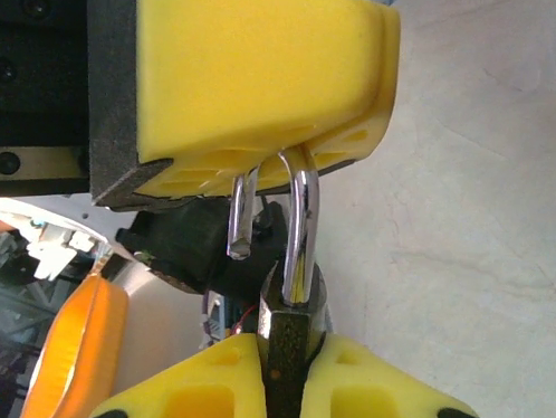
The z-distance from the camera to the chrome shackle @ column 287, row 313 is 3.2 in.
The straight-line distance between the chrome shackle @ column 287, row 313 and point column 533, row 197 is 10.0 in.
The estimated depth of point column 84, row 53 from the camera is 4.3 in.
